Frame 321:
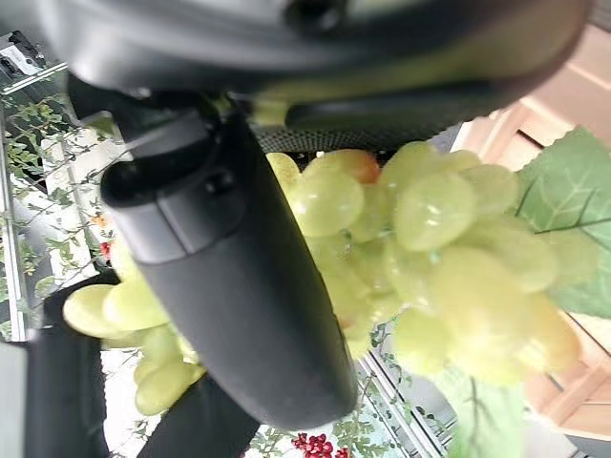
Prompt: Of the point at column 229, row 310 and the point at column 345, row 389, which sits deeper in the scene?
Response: The point at column 345, row 389 lies farther out.

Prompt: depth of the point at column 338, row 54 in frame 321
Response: Approximately 1.9 in.

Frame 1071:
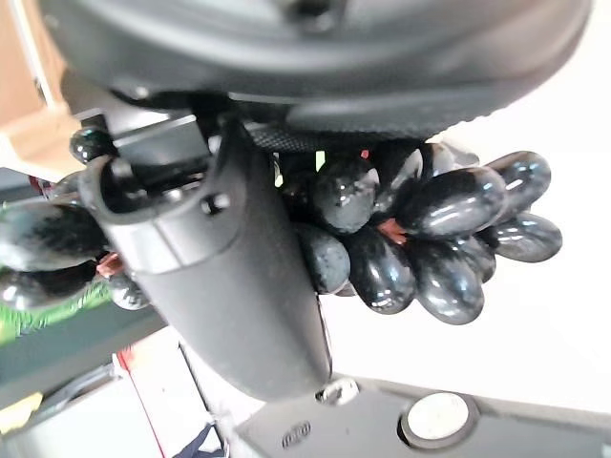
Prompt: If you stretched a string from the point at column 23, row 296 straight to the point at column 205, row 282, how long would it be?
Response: Around 2.4 in, point to point.

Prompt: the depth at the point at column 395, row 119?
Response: It's 2.4 in away.

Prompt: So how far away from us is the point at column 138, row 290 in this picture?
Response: About 4.3 in from the camera.

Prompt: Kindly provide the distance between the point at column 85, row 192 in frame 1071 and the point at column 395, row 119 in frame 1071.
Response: They're about 2.7 in apart.

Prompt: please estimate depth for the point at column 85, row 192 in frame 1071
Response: About 2.4 in from the camera.

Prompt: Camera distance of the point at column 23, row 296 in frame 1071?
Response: Depth: 3.2 in.

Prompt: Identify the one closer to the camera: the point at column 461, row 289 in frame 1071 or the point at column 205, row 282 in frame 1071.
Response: The point at column 205, row 282 in frame 1071 is closest.

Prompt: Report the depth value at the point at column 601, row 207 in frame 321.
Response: Looks like 4.4 in.

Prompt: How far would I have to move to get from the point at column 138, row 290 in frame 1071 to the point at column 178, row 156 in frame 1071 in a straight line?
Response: Around 2.8 in.

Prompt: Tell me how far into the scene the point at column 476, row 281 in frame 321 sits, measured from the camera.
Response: Around 3.4 in.

